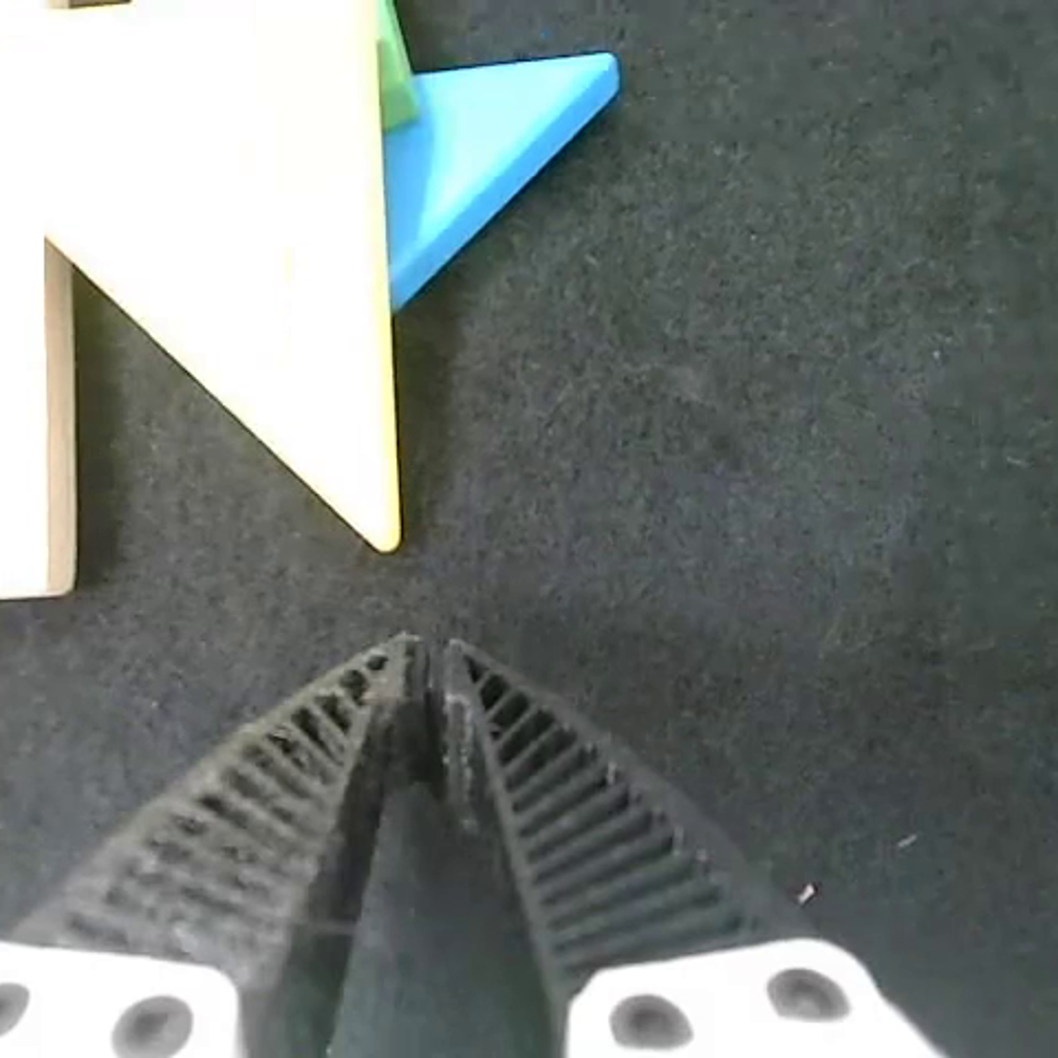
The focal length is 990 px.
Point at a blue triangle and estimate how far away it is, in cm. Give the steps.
Pixel: (494, 122)
Endpoints: (419, 97), (514, 193)
Size in the image = √((514 − 419)² + (193 − 97)²) = 135 px
Real size ≈ 1.8 cm
Distance = focal length × real size / size in the image = 990 × 1.8 / 135 = 13.2 cm
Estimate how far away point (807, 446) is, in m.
0.144
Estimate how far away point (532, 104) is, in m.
0.138
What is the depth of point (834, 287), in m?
0.147
